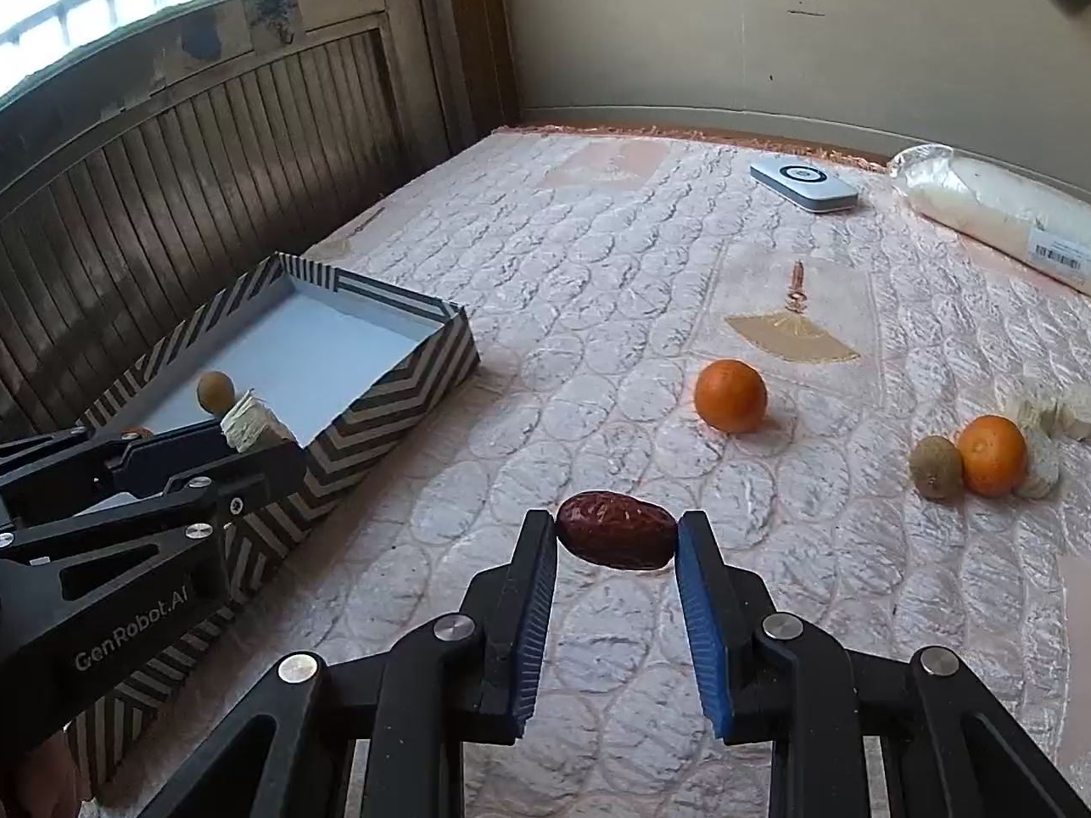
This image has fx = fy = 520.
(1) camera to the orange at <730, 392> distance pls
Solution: approximately 8.3 inches
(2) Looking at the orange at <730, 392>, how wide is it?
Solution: approximately 1.2 inches
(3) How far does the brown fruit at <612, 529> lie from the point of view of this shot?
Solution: approximately 4.6 inches
